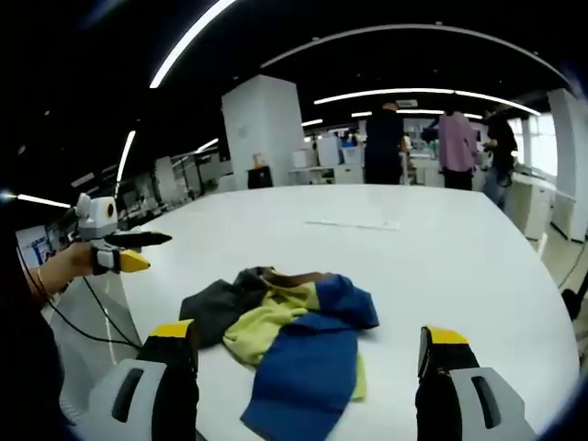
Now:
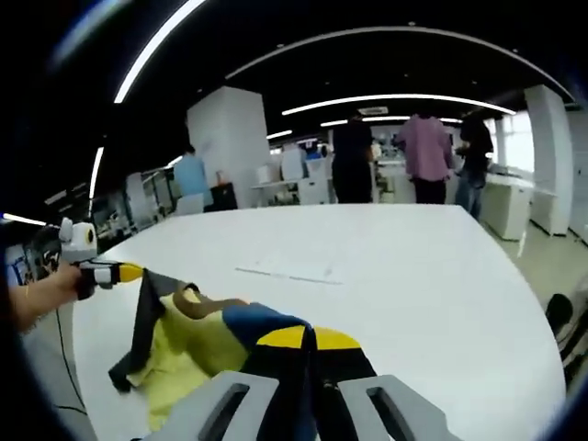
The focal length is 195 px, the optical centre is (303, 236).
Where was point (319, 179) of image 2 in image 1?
[354, 166]
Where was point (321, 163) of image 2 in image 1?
[356, 150]
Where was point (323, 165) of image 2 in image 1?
[359, 153]
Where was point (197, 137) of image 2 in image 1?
[233, 122]
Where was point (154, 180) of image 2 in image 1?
[184, 164]
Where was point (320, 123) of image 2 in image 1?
[350, 113]
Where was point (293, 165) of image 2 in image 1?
[330, 151]
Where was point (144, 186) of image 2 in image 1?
[173, 169]
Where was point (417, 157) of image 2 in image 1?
[445, 149]
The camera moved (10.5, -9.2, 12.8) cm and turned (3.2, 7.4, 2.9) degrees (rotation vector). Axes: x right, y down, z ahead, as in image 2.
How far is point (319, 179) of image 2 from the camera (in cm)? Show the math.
Same point in image 1: (354, 166)
Lens distortion: small
Without the rotation = (354, 166) rotated by (-3.2, -7.4, -2.9) degrees = (324, 178)
Disparity in x = 324 - 319 = 5 px, too small to triangulate
Depth ≈ 231.5 cm
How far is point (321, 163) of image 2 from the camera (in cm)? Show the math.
Same point in image 1: (356, 150)
Lens distortion: too large to triangulate
Depth ≈ 230.9 cm
